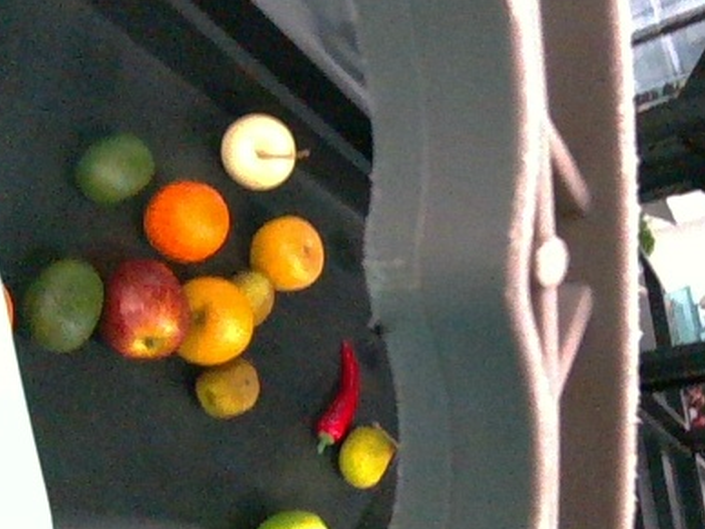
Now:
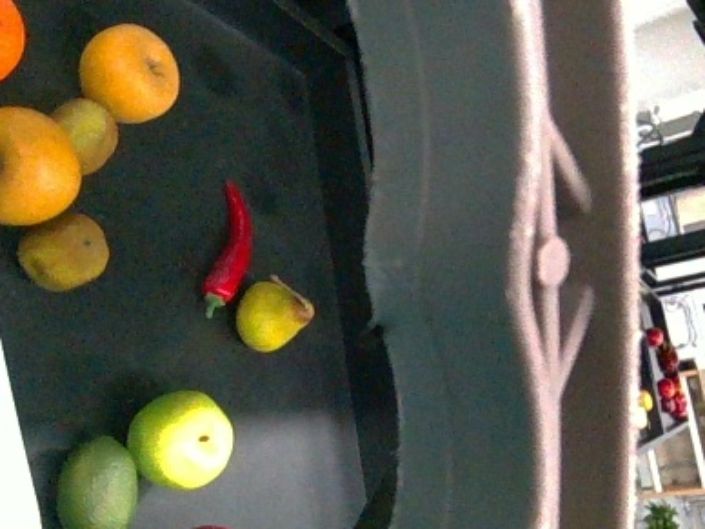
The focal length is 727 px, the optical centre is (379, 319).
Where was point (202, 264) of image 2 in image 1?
[319, 407]
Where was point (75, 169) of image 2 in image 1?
[249, 326]
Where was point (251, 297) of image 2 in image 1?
[354, 439]
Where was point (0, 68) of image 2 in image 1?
[209, 248]
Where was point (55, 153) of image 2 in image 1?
[237, 313]
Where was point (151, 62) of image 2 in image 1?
[305, 246]
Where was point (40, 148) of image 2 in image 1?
[228, 308]
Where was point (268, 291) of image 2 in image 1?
[368, 435]
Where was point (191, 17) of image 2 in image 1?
[332, 209]
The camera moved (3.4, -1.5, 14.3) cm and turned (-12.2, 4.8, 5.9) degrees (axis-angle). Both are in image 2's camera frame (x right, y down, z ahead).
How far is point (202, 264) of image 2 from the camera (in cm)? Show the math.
Match in image 1: (319, 407)
Lens distortion: small
With the camera's turn undone = (319, 407) rotated by (12.2, -4.8, -5.9) degrees = (259, 261)
Parallax in x = 259 - 202 = 57 px
Pixels from centre = 259 - 379 = -120 px
Depth = (focal length * move right - pixels from centre * move ahead) / parallax = (727 * 3.4 - (-120) * 14.3) / 57 = (2471.8 - (-1716)) / 57 = 4187.8 / 57 = 73.5 cm
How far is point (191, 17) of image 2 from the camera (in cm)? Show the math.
Match in image 1: (332, 209)
Lens distortion: small
With the camera's turn undone = (332, 209) rotated by (12.2, -4.8, -5.9) degrees = (246, 50)
Parallax in x = 246 - 191 = 55 px
Pixels from centre = 246 - 379 = -133 px
Depth = (focal length * move right - pixels from centre * move ahead) / parallax = (727 * 3.4 - (-133) * 14.3) / 55 = (2471.8 - (-1901.9)) / 55 = 4373.7 / 55 = 79.5 cm
